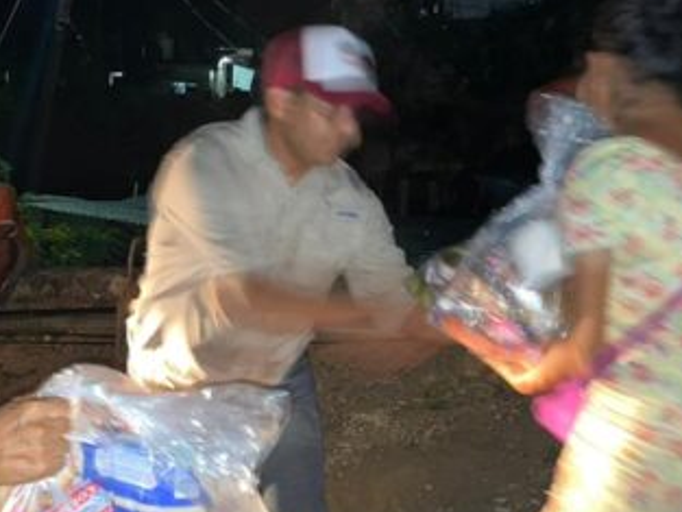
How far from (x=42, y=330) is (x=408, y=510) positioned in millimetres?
3649

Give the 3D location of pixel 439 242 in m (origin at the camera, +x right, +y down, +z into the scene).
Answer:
(1.12, -0.15, 14.89)

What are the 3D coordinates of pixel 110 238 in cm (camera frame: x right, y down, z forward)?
(-237, -18, 1291)

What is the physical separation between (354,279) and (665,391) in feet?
3.59

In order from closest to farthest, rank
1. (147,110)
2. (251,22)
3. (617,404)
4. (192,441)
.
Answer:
1. (192,441)
2. (617,404)
3. (147,110)
4. (251,22)

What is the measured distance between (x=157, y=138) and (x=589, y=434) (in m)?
22.5

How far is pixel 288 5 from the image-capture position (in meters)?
31.7

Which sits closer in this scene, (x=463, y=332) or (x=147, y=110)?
(x=463, y=332)

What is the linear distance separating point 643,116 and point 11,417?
1.66 metres

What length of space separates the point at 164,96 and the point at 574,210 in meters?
24.2

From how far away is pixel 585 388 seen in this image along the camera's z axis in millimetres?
2999

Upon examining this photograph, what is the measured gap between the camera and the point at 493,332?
10.6 ft

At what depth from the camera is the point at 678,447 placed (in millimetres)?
2879

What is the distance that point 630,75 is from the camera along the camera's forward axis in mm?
2899

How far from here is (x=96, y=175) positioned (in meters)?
23.8

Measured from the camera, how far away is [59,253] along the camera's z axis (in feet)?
39.9

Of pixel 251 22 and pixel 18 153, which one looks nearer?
pixel 18 153

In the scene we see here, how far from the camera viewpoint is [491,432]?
6.49 meters

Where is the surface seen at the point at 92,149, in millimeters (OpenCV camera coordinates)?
(-4845, -2084, 24527)

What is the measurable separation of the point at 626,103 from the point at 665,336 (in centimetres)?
53

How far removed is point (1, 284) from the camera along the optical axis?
8.92 m

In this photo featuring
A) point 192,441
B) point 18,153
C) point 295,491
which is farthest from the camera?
point 18,153

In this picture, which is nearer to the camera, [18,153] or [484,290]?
[484,290]
